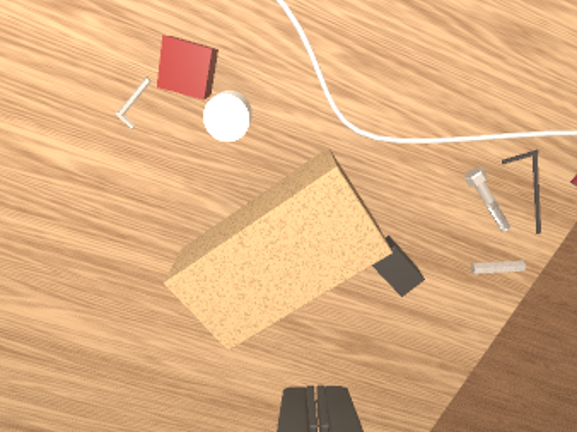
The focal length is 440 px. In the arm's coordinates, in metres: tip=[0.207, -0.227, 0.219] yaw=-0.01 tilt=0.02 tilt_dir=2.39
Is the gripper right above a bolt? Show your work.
Bolt: at (487, 197)
Where the gripper would land: (299, 217)
Gap right in the image: about 0.140 m
Gap up in the image: about -0.003 m
Image right, in the arm's axes = (cos(yaw), sin(yaw)) = (cos(-0.01), sin(-0.01)) = (1.000, -0.010)
Image up, in the arm's axes = (-sin(yaw), cos(yaw)) = (0.010, 1.000)
Move = gap right * image right + gap up * image up = 0.140 * (1.000, -0.010) + (-0.003) * (0.010, 1.000) = (0.140, -0.004) m
Target = tip + move = (0.207, -0.227) + (0.140, -0.004) = (0.347, -0.231) m
Distance to move = sqrt(0.140^2 + (-0.004)^2) = 0.140 m
Lined up (within 0.02 m)? 0.140 >= 0.02, so no
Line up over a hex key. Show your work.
Hex key: at (130, 103)
Where the gripper would land: (299, 217)
Gap right in the image: about -0.112 m
Gap up in the image: about 0.062 m
Image right, in the arm's axes = (cos(yaw), sin(yaw)) = (cos(-0.01), sin(-0.01)) = (1.000, -0.010)
Image up, in the arm's axes = (-sin(yaw), cos(yaw)) = (0.010, 1.000)
Move = gap right * image right + gap up * image up = -0.112 * (1.000, -0.010) + 0.062 * (0.010, 1.000) = (-0.111, 0.063) m
Target = tip + move = (0.207, -0.227) + (-0.111, 0.063) = (0.096, -0.164) m
Distance to move = sqrt((-0.111)^2 + 0.063^2) = 0.128 m
Already lined up (within 0.02 m)? 0.128 >= 0.02, so no
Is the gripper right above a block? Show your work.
Block: at (398, 270)
Where the gripper would land: (299, 217)
Gap right in the image: about 0.077 m
Gap up in the image: about -0.056 m
Image right, in the arm's axes = (cos(yaw), sin(yaw)) = (cos(-0.01), sin(-0.01)) = (1.000, -0.010)
Image up, in the arm's axes = (-sin(yaw), cos(yaw)) = (0.010, 1.000)
Move = gap right * image right + gap up * image up = 0.077 * (1.000, -0.010) + (-0.056) * (0.010, 1.000) = (0.076, -0.057) m
Target = tip + move = (0.207, -0.227) + (0.076, -0.057) = (0.283, -0.284) m
Distance to move = sqrt(0.076^2 + (-0.057)^2) = 0.095 m
Lined up (within 0.02 m)? 0.095 >= 0.02, so no
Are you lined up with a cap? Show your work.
Cap: at (227, 116)
Where the gripper would land: (299, 217)
Gap right in the image: about -0.045 m
Gap up in the image: about 0.056 m
Image right, in the arm's axes = (cos(yaw), sin(yaw)) = (cos(-0.01), sin(-0.01)) = (1.000, -0.010)
Image up, in the arm's axes = (-sin(yaw), cos(yaw)) = (0.010, 1.000)
Move = gap right * image right + gap up * image up = -0.045 * (1.000, -0.010) + 0.056 * (0.010, 1.000) = (-0.044, 0.056) m
Target = tip + move = (0.207, -0.227) + (-0.044, 0.056) = (0.163, -0.171) m
Distance to move = sqrt((-0.044)^2 + 0.056^2) = 0.071 m
Lined up (within 0.02 m)? 0.071 >= 0.02, so no
